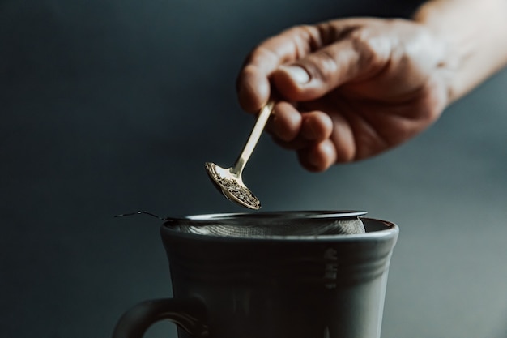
> What is the depth value of the mesh strainer at (x=270, y=224), in cm?
roughly 32.8 cm
